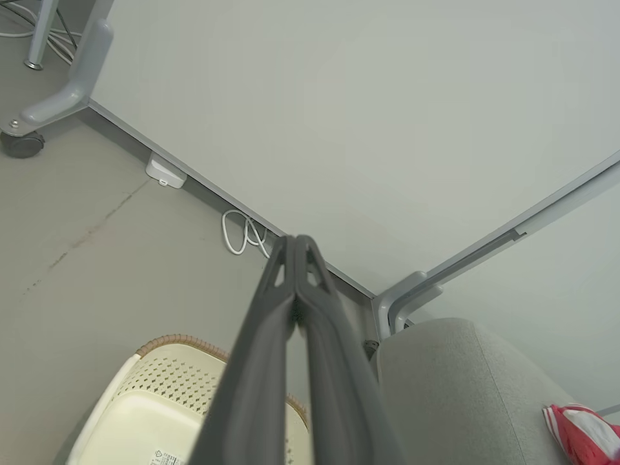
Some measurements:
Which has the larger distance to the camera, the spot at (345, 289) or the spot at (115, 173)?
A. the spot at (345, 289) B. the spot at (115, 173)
A
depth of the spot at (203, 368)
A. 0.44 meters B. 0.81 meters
A
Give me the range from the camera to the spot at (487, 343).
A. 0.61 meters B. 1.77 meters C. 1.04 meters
A
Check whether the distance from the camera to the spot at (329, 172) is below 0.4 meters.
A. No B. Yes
A
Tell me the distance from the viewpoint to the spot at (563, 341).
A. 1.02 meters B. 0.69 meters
A
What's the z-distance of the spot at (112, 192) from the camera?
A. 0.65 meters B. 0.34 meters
A
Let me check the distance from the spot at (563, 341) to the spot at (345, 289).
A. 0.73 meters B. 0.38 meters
A
